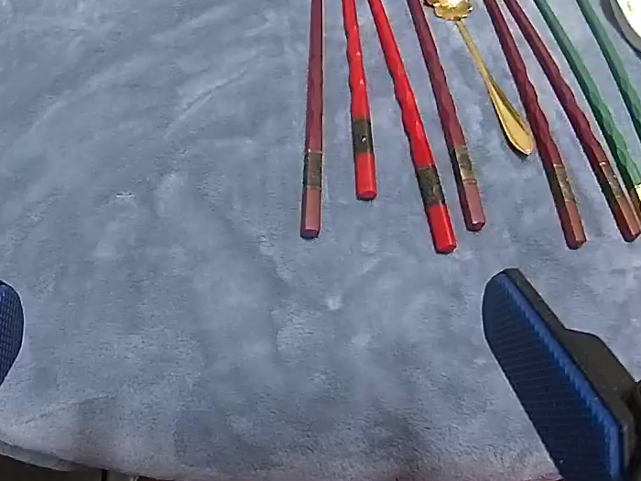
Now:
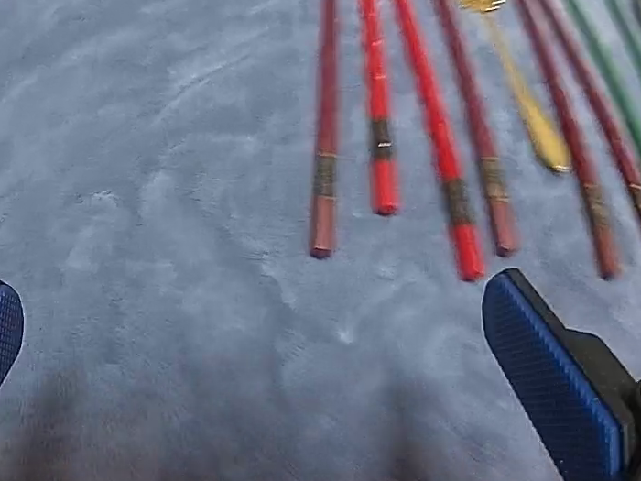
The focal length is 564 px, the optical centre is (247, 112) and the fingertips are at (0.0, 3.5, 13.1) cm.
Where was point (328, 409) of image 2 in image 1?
[320, 366]
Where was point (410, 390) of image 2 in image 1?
[393, 350]
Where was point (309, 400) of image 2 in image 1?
[303, 360]
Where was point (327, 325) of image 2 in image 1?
[318, 295]
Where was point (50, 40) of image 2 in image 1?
[75, 70]
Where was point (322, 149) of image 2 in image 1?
[310, 147]
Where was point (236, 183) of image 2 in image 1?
[238, 179]
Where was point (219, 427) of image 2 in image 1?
[226, 385]
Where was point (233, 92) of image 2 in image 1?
[233, 104]
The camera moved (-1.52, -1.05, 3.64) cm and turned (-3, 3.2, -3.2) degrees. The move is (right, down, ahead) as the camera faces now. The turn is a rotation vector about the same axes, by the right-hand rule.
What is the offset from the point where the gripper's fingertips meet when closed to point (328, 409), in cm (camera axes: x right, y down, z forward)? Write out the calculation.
Same point in image 1: (320, 366)
Lens distortion: too large to triangulate
Depth ≈ 16.5 cm
Right of the camera ≈ 2.6 cm
Down from the camera ≈ 9.7 cm
From the fingertips = (right, down, depth) - fingertips = (2.6, 9.7, 16.5) - (0.0, 3.5, 13.1) = (2.6, 6.2, 3.4) cm
Between the fingers? no
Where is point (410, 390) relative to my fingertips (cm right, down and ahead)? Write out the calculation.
Same point in image 1: (393, 350)
Lens distortion: too large to triangulate
Depth ≈ 16.7 cm
Right of the camera ≈ 5.5 cm
Down from the camera ≈ 9.3 cm
From the fingertips = (right, down, depth) - fingertips = (5.5, 9.3, 16.7) - (0.0, 3.5, 13.1) = (5.5, 5.8, 3.6) cm
Between the fingers? no
